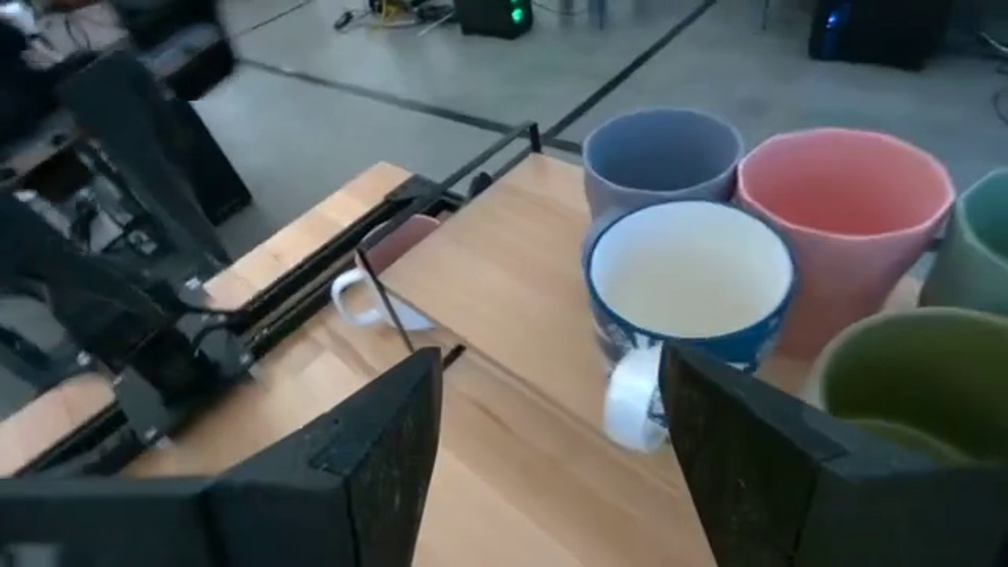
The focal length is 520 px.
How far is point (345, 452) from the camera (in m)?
0.062
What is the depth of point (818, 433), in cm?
6.6
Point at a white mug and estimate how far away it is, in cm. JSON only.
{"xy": [690, 300], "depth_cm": 20.0}
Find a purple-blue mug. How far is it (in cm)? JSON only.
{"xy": [662, 153], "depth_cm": 32.3}
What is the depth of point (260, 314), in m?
0.604
